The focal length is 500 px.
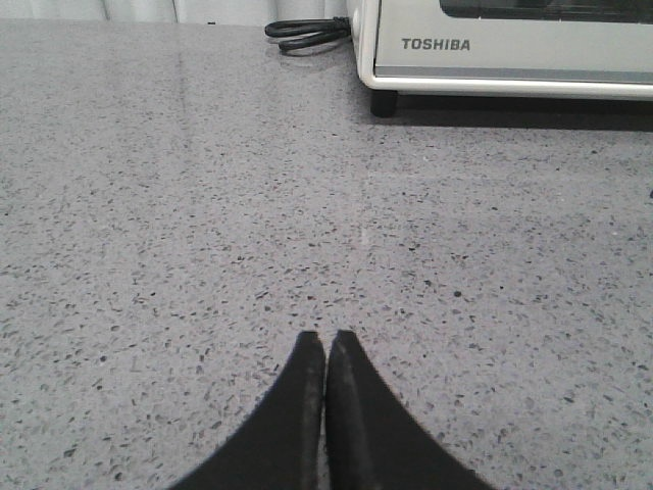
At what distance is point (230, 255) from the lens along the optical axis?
0.220m

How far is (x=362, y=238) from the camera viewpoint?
9.01 inches

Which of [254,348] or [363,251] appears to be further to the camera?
[363,251]

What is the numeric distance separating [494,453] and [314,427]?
0.094 metres

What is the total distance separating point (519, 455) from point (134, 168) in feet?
0.772

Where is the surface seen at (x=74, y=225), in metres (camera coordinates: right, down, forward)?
(-0.119, 0.000, 0.239)

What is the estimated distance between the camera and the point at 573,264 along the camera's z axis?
0.210 metres

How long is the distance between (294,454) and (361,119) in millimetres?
290

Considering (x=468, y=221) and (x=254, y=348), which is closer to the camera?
(x=254, y=348)

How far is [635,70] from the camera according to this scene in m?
0.294

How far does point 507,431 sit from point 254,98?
11.56 inches

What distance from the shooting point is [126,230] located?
0.235m

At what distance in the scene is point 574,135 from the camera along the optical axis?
0.996 feet

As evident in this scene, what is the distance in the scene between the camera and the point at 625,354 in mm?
173

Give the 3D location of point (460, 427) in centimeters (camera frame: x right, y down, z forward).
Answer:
(4.0, 6.1, 15.3)

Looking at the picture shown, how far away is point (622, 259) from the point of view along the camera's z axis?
8.32 inches

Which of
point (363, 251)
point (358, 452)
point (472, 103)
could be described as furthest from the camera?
point (472, 103)

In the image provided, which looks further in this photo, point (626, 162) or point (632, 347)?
point (626, 162)

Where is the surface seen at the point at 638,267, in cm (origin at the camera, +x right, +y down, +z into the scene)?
(12.7, 1.8, 20.7)

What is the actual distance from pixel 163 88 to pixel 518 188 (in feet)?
0.909

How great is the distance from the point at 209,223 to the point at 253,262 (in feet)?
0.126

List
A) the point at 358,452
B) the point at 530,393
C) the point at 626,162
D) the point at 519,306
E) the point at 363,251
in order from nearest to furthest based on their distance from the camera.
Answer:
1. the point at 358,452
2. the point at 530,393
3. the point at 519,306
4. the point at 363,251
5. the point at 626,162

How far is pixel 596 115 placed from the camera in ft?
1.074
